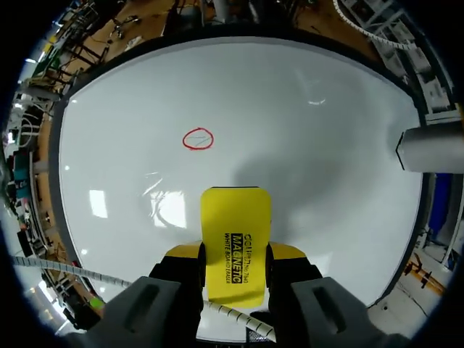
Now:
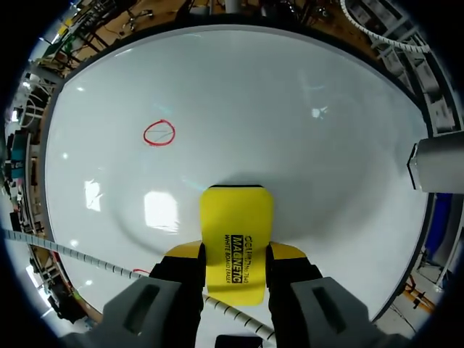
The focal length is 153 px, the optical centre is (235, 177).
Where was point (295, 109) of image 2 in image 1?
[300, 105]
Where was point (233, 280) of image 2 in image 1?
moved
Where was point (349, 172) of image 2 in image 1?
[345, 151]
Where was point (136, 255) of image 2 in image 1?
hidden
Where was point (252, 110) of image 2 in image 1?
[267, 108]
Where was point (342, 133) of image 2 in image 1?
[337, 121]
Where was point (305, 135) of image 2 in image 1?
[309, 124]
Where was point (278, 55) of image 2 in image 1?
[281, 59]
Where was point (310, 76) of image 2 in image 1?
[309, 76]
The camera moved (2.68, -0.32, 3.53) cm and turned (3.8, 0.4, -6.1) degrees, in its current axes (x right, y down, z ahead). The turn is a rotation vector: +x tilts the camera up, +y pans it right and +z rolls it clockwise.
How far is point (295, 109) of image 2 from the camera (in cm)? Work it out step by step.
In image 1: (300, 105)
Lens distortion: too large to triangulate
Estimated depth ≈ 12.2 cm
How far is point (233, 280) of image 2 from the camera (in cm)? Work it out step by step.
In image 1: it moved, so can't triangulate
Estimated depth ≈ 9.3 cm
